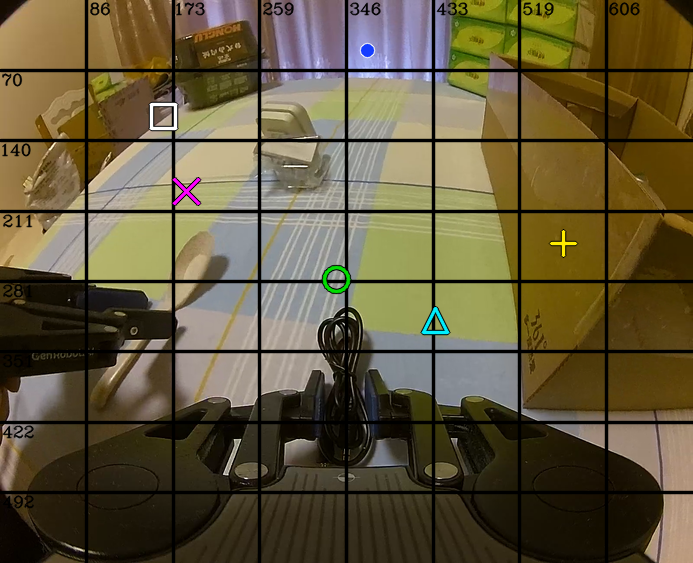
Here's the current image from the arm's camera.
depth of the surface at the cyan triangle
Approx. 7.6 inches.
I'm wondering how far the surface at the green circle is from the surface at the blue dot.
Approx. 55.5 inches.
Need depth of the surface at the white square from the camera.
Approx. 43.9 inches.
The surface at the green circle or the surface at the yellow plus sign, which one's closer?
The surface at the yellow plus sign.
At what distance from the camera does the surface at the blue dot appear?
Approx. 44.3 inches.
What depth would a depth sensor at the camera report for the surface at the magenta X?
Approx. 12.7 inches.
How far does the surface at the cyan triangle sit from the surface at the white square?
Approx. 59.0 inches.
